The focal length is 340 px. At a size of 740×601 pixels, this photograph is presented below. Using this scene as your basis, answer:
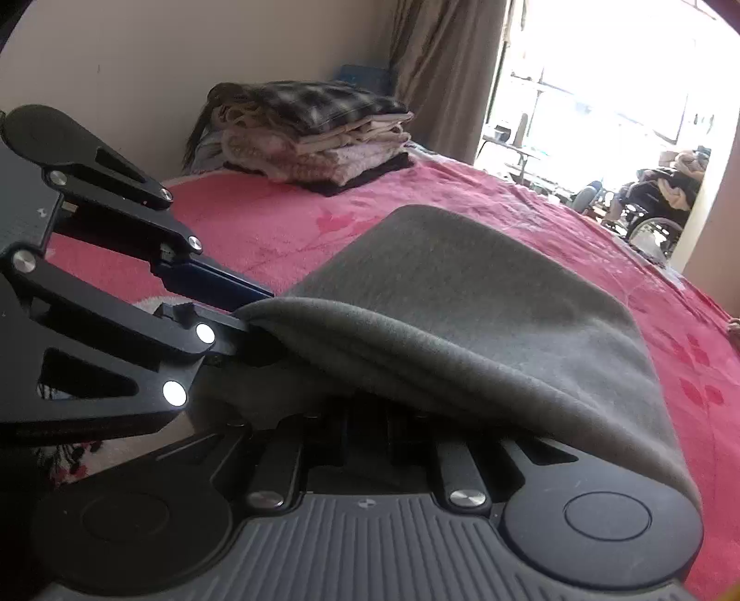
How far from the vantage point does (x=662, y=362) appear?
285mm

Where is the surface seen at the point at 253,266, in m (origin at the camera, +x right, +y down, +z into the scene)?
(-0.101, -0.046, 0.292)

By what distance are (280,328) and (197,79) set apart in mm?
1250

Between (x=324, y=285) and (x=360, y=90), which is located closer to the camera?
(x=324, y=285)

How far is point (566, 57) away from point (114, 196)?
318.1 cm

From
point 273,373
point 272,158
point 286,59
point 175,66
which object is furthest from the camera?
point 286,59

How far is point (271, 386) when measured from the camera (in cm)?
12.6

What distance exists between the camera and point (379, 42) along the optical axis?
1337 millimetres

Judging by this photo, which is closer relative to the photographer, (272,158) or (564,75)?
(272,158)

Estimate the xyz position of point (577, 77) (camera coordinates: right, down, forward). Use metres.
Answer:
(1.699, -1.949, 1.895)

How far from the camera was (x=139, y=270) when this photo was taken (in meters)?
0.263

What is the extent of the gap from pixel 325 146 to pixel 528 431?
0.469m

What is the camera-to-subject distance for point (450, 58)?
1241 millimetres

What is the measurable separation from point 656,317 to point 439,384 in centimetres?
47.3

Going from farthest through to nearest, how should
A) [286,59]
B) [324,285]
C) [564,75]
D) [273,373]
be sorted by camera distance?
1. [564,75]
2. [286,59]
3. [324,285]
4. [273,373]

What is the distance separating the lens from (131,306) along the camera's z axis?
0.253 feet

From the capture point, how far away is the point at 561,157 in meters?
2.274

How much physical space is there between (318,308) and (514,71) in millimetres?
3056

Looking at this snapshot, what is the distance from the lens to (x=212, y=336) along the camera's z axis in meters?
0.103

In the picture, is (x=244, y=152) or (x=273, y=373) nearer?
(x=273, y=373)

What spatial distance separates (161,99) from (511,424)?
1.272 metres

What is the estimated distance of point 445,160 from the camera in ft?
2.332

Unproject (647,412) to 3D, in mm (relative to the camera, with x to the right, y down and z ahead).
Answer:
(133, 45, 120)
